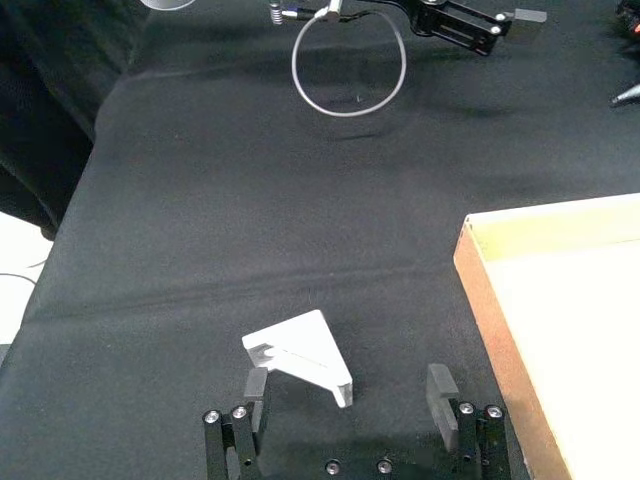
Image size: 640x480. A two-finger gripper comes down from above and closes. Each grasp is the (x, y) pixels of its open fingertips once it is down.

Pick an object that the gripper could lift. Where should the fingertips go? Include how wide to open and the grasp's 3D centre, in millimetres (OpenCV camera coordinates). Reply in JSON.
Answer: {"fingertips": [[293, 395], [329, 314]], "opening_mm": 47, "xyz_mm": [-4, 59, 206]}

